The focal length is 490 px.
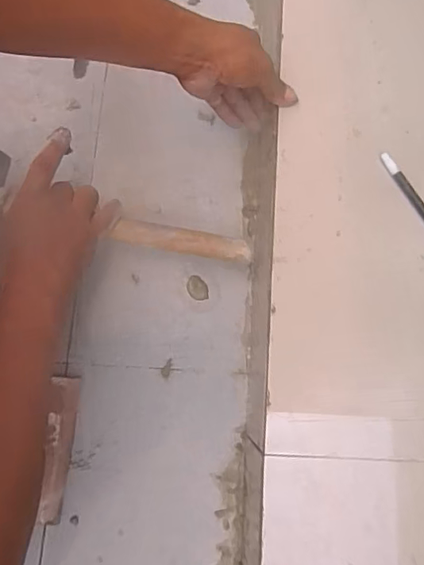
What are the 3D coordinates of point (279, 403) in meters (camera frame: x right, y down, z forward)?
(0.059, 0.099, 0.432)

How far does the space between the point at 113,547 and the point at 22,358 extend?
0.235 meters

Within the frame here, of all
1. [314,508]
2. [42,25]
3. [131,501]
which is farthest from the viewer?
[131,501]

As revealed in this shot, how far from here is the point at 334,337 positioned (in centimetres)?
44.7

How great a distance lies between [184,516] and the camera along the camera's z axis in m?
0.512

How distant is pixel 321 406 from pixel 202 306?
169mm

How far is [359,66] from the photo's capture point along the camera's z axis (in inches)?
18.56

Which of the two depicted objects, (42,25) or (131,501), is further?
(131,501)

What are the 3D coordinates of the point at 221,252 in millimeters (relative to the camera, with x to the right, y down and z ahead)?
(10, -35, 491)

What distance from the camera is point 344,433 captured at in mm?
431

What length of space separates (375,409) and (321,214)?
0.177 meters

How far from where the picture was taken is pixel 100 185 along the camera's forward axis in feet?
1.807

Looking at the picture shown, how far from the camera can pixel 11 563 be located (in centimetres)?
32.2

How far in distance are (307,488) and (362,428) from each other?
0.068 meters

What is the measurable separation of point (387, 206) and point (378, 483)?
0.244 metres

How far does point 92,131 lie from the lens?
0.553 m

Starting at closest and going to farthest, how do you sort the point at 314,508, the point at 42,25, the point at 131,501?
the point at 42,25, the point at 314,508, the point at 131,501

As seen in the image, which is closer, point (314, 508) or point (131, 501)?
point (314, 508)

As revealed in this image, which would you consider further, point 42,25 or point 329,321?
point 329,321

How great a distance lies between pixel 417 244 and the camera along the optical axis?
456 mm

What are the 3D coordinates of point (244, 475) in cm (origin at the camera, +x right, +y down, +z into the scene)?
(3.4, 18.7, 51.6)

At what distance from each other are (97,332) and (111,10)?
1.043 ft

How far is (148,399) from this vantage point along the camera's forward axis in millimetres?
522
